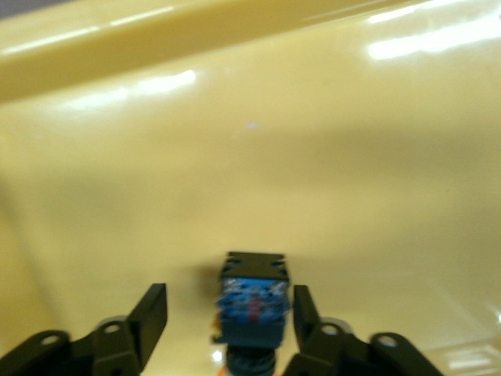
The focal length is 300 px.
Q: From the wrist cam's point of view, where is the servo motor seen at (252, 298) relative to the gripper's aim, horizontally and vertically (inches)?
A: right: 0.4 in, then up: 0.3 in
